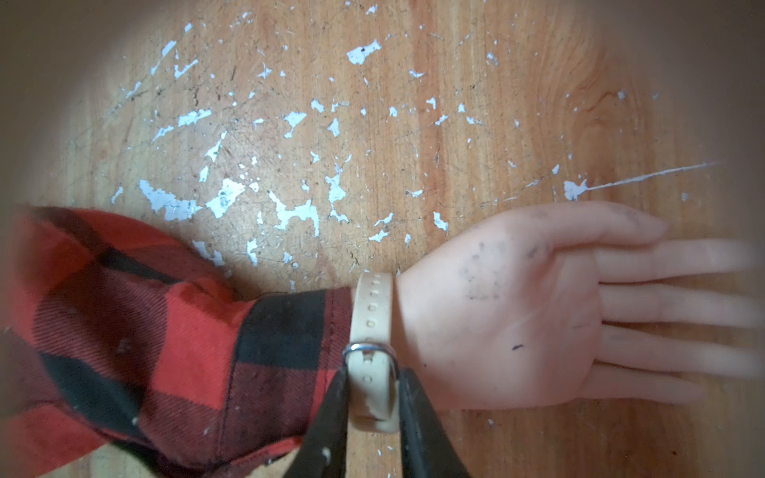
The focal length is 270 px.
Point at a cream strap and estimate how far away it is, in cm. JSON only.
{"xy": [370, 355], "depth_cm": 8.7}
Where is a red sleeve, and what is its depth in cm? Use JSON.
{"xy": [173, 372], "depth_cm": 9.3}
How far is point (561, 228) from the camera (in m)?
0.11
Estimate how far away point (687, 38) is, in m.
0.15
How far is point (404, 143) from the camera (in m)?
0.15
